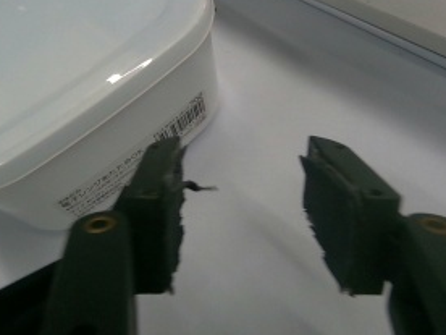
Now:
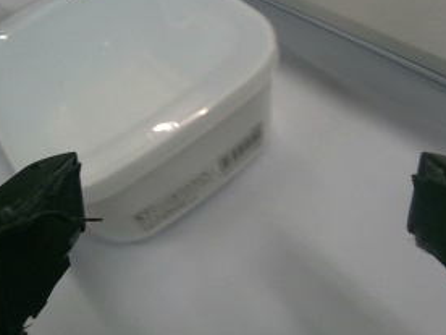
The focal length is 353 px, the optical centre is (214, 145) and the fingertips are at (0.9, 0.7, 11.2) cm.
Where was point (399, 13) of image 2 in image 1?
out of view
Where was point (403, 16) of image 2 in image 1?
out of view
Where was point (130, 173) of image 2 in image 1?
[46, 151]
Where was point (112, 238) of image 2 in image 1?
[41, 227]
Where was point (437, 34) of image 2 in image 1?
out of view
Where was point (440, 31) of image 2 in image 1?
out of view
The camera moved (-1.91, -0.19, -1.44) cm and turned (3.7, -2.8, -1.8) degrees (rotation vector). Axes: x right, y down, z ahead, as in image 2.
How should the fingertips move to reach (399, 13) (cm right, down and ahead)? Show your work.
In image 1: out of view, so can't triangulate
Depth: about 20.2 cm
Right of the camera = (x - centre x) * depth / focal length = (399 - 214) * 20.2 / 353 = 10.6 cm
Down from the camera = (y - centre y) * depth / focal length = (13 - 145) * 20.2 / 353 = -7.6 cm
Offset = (right, down, depth) - fingertips = (10.6, -7.6, 20.2) - (0.9, 0.7, 11.2) = (9.7, -8.3, 9.0) cm
If I closed now, would that point be between the fingertips? no
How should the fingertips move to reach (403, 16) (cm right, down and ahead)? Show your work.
In image 1: out of view, so can't triangulate
Depth: about 20.0 cm
Right of the camera = (x - centre x) * depth / focal length = (403 - 214) * 20.0 / 353 = 10.7 cm
Down from the camera = (y - centre y) * depth / focal length = (16 - 145) * 20.0 / 353 = -7.3 cm
Offset = (right, down, depth) - fingertips = (10.7, -7.3, 20.0) - (0.9, 0.7, 11.2) = (9.8, -8.0, 8.8) cm
If I closed now, would that point be between the fingertips? no
